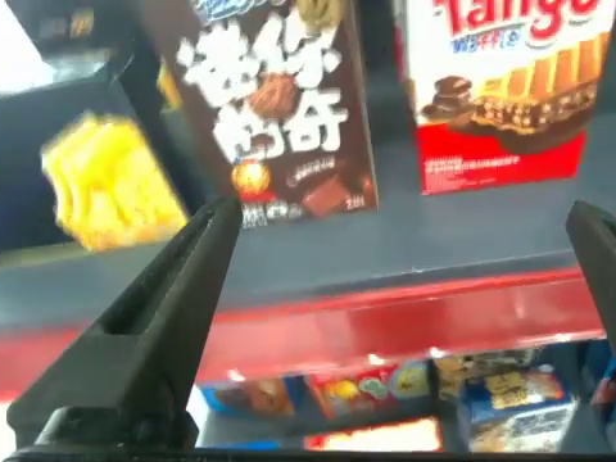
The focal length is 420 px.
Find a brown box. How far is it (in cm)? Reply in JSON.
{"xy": [261, 55], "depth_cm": 19.3}
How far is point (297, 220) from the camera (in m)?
0.263
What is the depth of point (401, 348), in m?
0.225
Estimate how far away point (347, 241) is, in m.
0.247
